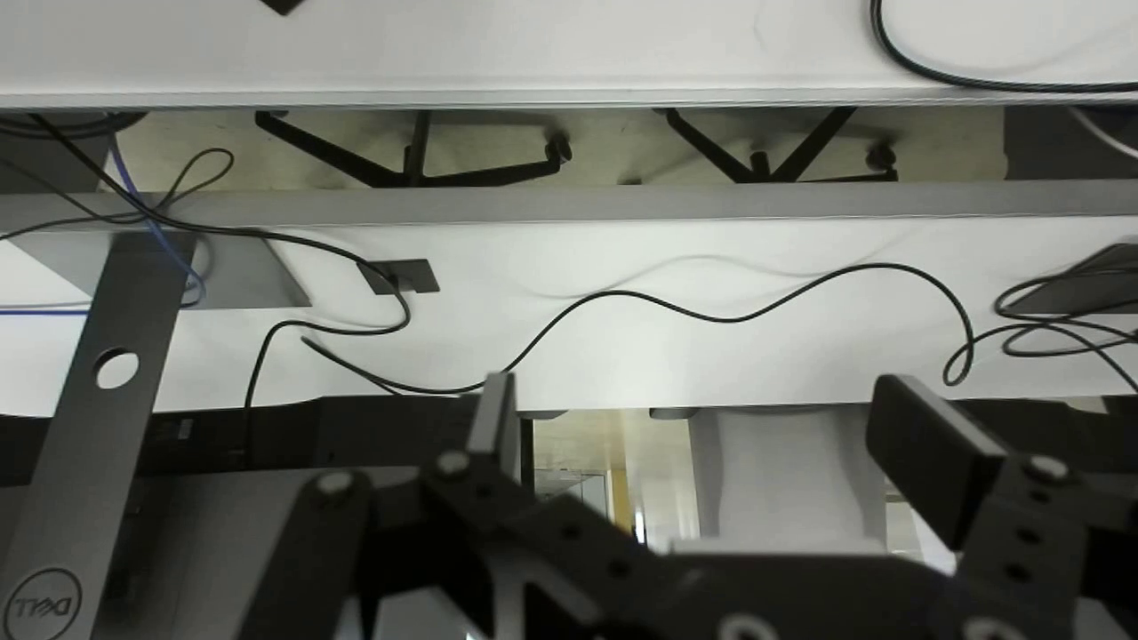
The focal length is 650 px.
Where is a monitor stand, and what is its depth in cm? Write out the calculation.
Pixel: (99, 444)
Endpoints: (48, 425), (140, 450)
Size in the image = √((140 - 48)² + (450 - 425)²) = 95 px
Real size ≈ 8.4 cm
Distance from the camera = focal length × real size / size in the image = 650 × 8.4 / 95 = 57.5 cm
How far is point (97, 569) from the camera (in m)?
0.503
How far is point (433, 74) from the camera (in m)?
0.457
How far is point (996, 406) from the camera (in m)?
0.680
